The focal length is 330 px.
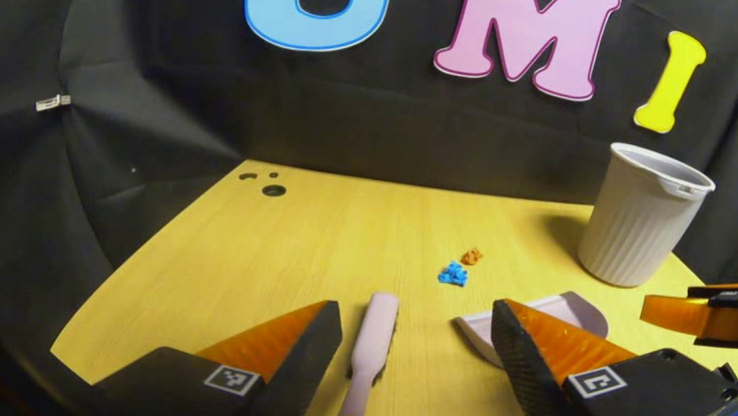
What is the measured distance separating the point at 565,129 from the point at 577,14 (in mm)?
318

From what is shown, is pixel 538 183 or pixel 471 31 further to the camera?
pixel 538 183

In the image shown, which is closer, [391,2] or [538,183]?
[391,2]

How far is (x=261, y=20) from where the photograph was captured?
54.7 cm

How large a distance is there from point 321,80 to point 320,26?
0.136 m

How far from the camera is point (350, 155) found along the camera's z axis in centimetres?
75.7

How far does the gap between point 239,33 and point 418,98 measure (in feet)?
1.459

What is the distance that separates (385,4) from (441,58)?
6.82 inches

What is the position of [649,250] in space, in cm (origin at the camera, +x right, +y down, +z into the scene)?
(50.7, 11.7, 42.3)

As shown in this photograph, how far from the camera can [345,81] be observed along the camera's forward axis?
637mm

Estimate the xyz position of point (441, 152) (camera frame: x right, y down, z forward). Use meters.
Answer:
(0.169, -0.146, 0.728)

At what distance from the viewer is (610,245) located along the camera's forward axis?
48.6 centimetres

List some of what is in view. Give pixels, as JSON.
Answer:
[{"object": "dustpan", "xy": [581, 315]}, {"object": "wooden desktop", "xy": [242, 266]}, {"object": "white ribbed garbage bin", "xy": [640, 214]}, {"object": "small pink broom", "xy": [369, 368]}]

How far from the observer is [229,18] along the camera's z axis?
1.809 feet

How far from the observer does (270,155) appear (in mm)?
783

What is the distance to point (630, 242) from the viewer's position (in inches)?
17.57

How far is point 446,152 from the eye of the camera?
2.383 feet
